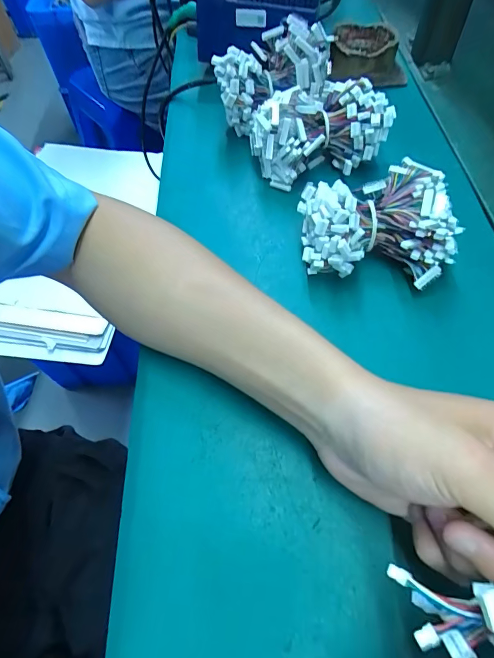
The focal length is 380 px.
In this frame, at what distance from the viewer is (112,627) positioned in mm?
204

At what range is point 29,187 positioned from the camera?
0.238 m

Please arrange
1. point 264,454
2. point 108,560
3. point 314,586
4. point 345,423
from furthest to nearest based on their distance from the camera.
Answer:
point 108,560, point 264,454, point 314,586, point 345,423

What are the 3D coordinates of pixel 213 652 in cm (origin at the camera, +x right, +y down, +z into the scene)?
(-1.7, 16.9, 19.7)

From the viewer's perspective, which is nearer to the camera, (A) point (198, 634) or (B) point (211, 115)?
(A) point (198, 634)

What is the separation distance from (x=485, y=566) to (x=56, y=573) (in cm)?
30.4

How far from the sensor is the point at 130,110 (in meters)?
1.009

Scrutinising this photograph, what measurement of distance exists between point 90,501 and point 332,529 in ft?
0.711

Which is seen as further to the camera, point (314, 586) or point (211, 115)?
point (211, 115)

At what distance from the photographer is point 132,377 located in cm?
100.4

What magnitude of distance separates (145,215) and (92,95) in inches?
41.31

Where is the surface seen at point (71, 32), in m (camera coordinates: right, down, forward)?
(-0.497, -0.841, 1.071)

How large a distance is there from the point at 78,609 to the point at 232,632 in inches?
6.48

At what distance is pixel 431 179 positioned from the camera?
0.964ft

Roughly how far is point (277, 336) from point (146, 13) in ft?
2.946

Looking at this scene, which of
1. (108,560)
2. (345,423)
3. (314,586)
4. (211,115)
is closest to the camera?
(345,423)

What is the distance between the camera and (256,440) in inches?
9.87

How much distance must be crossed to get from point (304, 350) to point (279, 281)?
118 millimetres

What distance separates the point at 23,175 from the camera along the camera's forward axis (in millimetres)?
236

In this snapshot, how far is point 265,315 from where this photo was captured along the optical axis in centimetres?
22.8

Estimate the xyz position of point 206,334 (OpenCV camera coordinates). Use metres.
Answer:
(-0.025, 0.004, 0.234)

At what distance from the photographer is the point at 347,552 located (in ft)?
0.707
